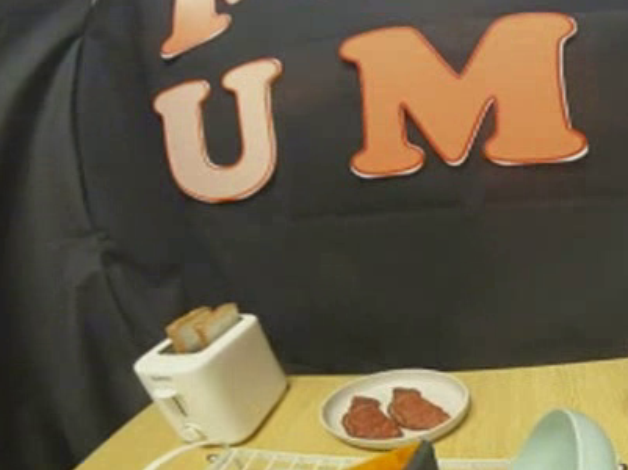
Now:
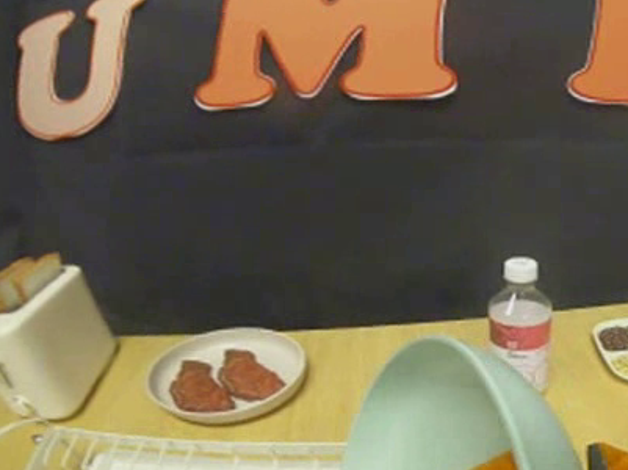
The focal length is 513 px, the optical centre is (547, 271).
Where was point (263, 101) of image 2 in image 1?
[415, 169]
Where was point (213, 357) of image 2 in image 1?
[382, 394]
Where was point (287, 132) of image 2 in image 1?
[439, 195]
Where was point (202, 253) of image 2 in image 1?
[368, 304]
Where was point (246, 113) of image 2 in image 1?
[400, 180]
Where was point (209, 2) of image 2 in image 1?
[343, 75]
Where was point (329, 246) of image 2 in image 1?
[486, 296]
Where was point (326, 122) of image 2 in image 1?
[475, 186]
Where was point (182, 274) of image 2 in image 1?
[348, 323]
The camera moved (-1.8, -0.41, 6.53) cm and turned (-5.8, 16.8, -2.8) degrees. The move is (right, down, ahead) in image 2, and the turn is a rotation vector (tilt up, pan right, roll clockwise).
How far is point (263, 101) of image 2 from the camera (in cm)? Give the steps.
Same point in image 1: (415, 169)
Lens distortion: too large to triangulate
Depth ≈ 55.2 cm
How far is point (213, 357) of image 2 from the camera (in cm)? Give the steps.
Same point in image 1: (382, 394)
Lens distortion: too large to triangulate
Depth ≈ 50.3 cm
